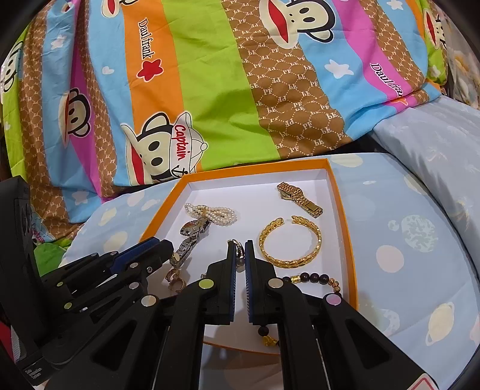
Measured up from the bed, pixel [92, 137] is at 5.9 inches.
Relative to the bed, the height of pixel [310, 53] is 6.5 inches.
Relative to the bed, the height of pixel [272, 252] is 0.0 inches.
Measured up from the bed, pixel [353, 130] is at 1.0 inches.
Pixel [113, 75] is 10.8 inches above the bed.
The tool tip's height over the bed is 1.5 inches.
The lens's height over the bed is 5.8 inches.
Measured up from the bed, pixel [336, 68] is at 4.9 inches.
